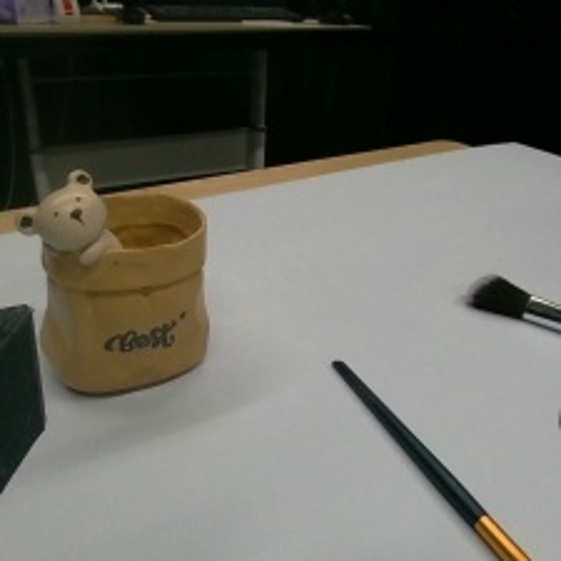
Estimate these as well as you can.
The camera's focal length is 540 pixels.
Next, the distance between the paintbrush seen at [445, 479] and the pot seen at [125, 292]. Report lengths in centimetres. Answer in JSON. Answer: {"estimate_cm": 15.6}
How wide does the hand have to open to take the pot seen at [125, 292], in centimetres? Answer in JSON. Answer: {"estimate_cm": 7.2}
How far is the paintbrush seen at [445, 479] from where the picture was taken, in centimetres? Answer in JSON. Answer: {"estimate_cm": 22.3}
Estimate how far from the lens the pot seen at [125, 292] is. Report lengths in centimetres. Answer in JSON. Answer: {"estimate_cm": 23.6}
